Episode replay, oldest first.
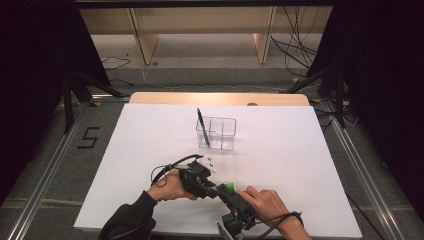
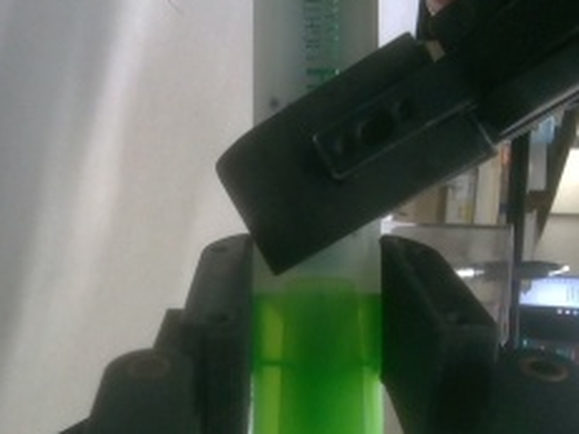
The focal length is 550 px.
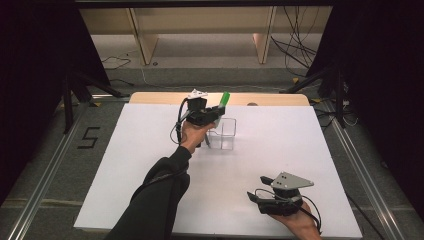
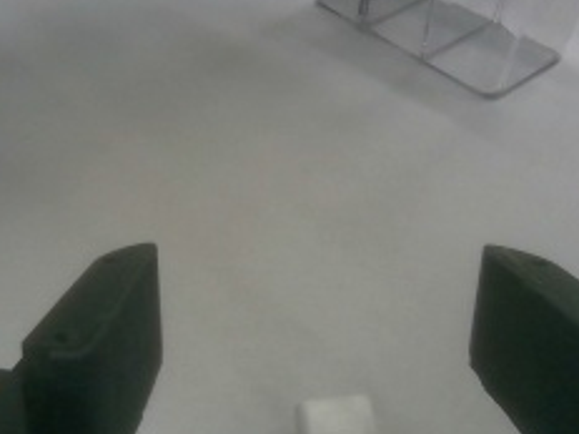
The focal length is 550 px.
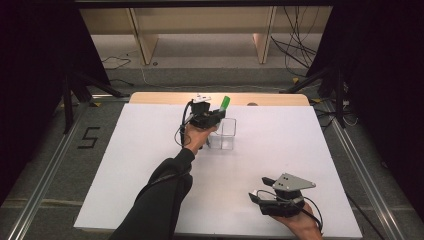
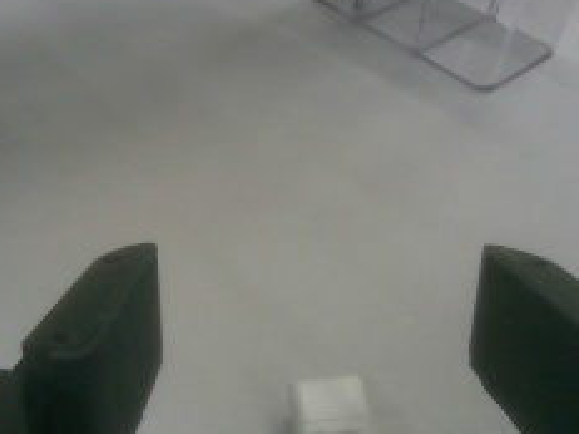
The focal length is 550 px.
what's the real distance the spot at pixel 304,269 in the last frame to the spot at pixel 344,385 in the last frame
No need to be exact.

about 6 centimetres

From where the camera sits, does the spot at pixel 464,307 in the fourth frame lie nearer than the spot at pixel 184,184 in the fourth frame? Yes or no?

yes

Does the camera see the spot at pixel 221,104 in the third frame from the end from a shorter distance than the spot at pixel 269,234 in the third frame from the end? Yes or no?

no

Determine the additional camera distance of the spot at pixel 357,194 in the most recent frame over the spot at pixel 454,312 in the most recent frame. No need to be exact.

about 4 centimetres

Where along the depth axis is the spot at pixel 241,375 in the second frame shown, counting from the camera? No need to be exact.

about 7 centimetres

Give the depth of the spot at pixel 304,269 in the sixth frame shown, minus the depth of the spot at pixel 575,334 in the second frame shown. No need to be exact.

-146 centimetres

